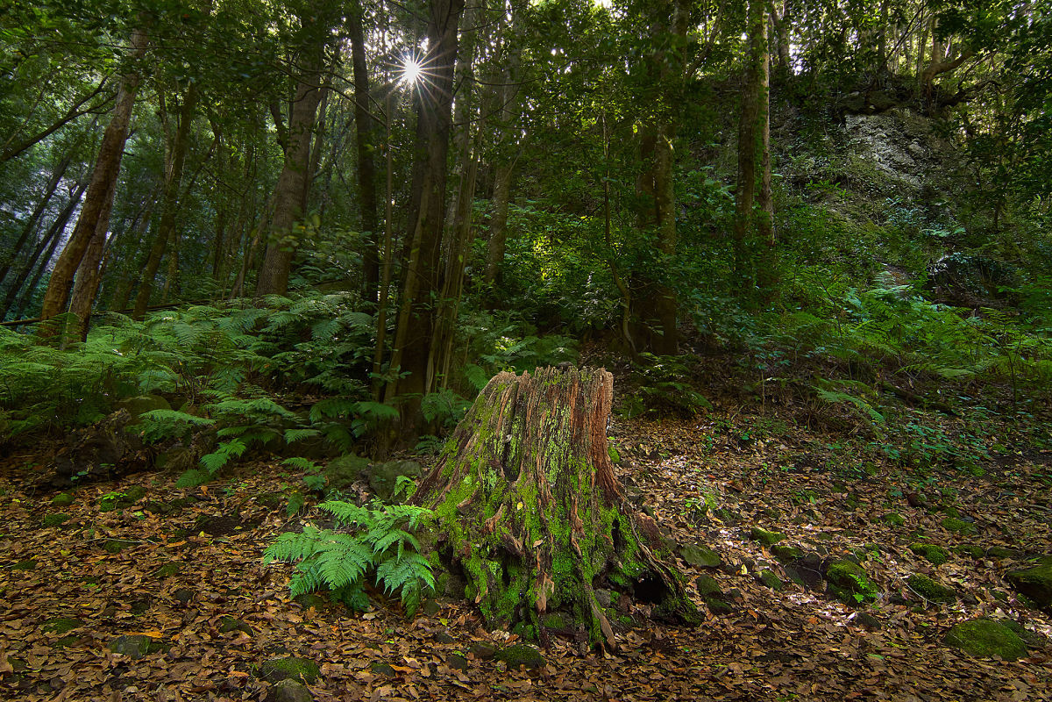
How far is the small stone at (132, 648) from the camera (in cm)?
223.2
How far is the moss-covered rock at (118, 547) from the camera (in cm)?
323.2
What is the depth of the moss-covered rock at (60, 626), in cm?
236.3
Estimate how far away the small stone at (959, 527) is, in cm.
457.0
